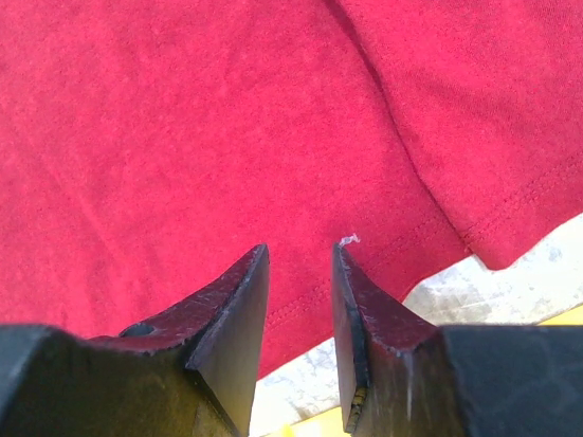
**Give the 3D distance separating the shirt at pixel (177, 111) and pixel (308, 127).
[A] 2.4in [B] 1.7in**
A

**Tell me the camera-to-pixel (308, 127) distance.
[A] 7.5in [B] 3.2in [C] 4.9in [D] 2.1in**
A

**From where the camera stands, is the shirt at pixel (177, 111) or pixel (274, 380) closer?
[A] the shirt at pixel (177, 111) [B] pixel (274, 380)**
A

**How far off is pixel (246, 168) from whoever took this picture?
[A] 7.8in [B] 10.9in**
A

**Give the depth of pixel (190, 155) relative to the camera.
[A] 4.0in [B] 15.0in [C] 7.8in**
C

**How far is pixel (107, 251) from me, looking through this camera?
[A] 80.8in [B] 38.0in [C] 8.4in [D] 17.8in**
C

